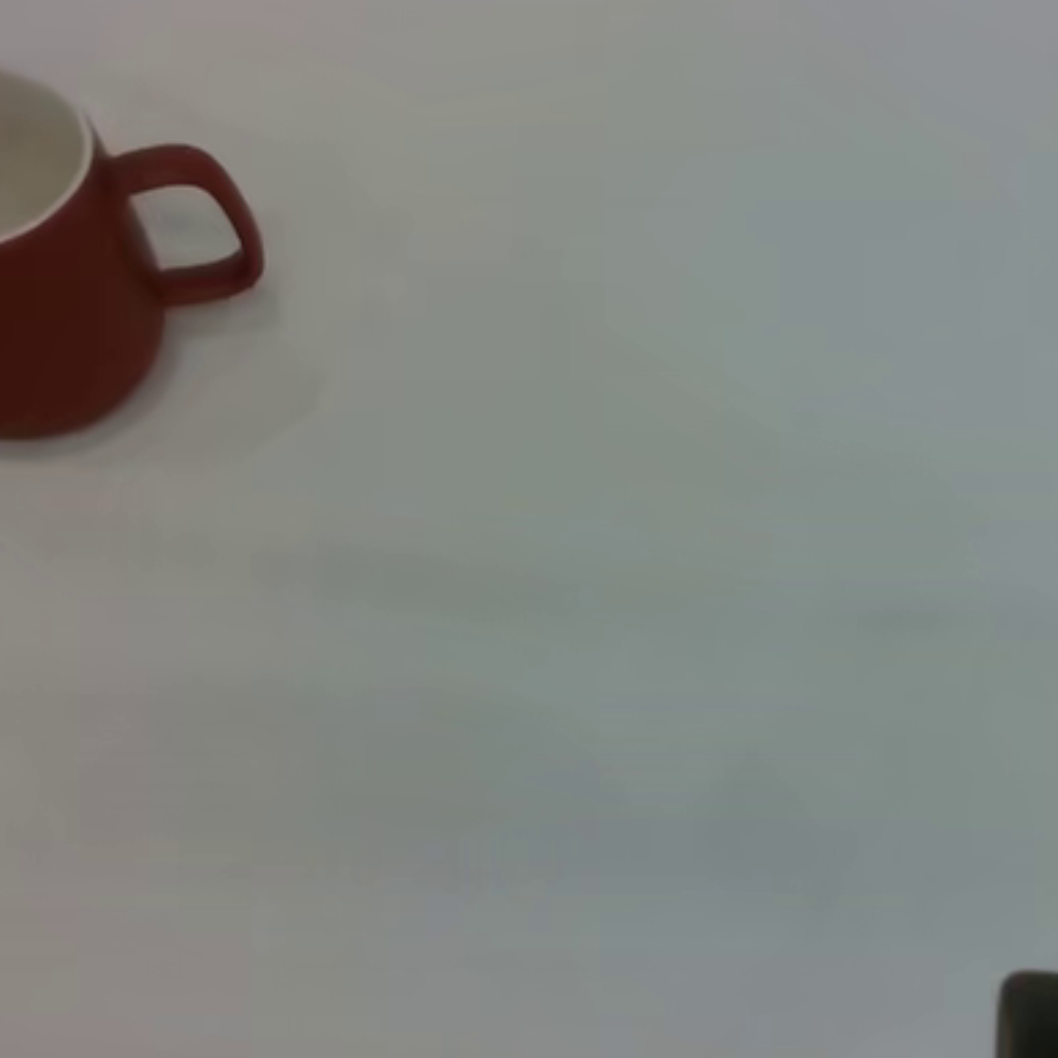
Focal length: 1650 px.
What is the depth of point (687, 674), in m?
0.524
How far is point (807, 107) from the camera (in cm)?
65.7
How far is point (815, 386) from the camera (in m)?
0.587
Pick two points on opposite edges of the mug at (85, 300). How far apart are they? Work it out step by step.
True span ~ 10.2 cm
Edges: (85, 118), (85, 427)
Span in pixels = 427 - 118 = 309 px
